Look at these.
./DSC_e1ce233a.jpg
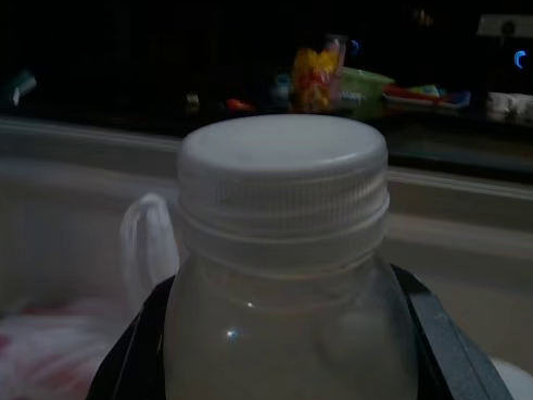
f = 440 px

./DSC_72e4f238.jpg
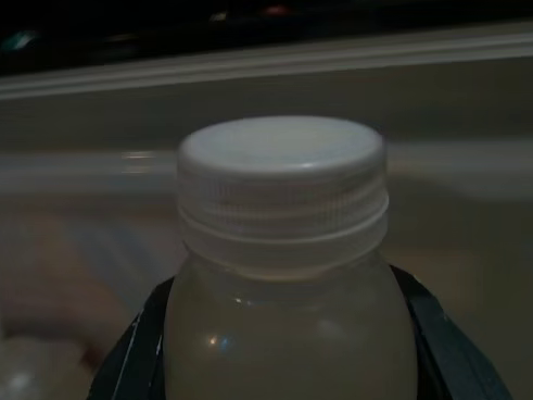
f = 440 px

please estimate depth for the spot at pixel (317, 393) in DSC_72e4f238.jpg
6.9 cm.
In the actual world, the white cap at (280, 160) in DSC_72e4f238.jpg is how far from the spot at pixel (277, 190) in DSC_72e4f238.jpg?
0.5 cm.
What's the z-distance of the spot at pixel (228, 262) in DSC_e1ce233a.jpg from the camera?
6.7 cm.
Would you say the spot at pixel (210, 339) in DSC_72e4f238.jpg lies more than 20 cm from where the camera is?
Nope.
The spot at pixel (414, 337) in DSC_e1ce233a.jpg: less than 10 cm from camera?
Yep.
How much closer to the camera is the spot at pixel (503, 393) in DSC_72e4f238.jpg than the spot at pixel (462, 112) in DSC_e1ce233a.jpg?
91.1 cm.
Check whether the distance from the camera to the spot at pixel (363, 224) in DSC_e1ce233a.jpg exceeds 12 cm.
Nope.
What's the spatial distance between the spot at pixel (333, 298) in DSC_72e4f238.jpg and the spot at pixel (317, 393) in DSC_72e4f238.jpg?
1.5 cm.
